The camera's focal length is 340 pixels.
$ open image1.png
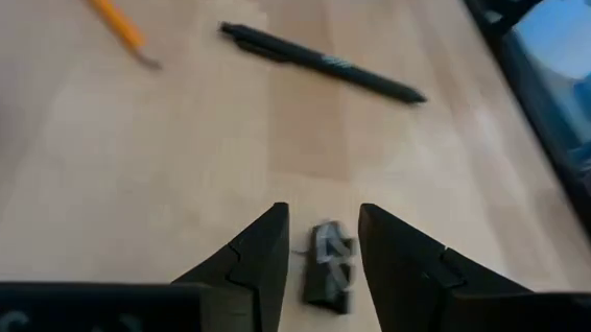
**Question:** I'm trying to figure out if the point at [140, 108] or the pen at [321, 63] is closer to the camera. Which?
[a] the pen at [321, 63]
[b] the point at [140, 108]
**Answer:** [b] the point at [140, 108]

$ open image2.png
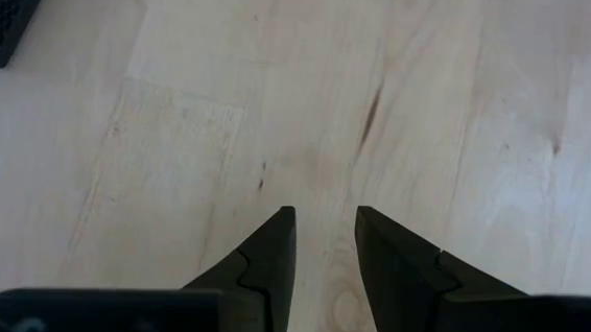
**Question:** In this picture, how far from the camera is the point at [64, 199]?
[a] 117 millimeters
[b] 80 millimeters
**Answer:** [a] 117 millimeters

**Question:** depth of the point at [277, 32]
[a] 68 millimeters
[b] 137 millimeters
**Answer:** [b] 137 millimeters

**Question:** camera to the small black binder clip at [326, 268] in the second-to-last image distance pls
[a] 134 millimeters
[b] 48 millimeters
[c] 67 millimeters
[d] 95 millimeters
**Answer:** [a] 134 millimeters

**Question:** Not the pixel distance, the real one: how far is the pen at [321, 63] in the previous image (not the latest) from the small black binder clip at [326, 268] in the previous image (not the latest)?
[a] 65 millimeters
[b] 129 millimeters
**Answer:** [b] 129 millimeters

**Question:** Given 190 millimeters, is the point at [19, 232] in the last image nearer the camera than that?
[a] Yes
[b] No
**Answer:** [a] Yes

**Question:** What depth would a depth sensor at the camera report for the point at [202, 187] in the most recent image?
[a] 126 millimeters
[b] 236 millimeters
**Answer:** [a] 126 millimeters

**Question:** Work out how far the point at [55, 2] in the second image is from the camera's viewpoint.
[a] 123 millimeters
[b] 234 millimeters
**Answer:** [a] 123 millimeters

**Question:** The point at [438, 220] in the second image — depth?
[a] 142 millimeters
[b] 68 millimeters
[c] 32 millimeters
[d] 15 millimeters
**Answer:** [a] 142 millimeters

